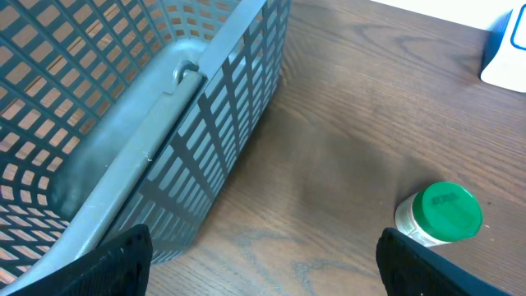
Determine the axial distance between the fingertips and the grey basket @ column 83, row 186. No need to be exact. About 26 cm
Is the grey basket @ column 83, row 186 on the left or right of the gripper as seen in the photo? Left
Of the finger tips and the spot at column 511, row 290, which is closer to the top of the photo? The finger tips
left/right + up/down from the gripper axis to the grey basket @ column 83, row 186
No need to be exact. 27 cm left, then 15 cm down
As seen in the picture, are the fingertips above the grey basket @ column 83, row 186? No
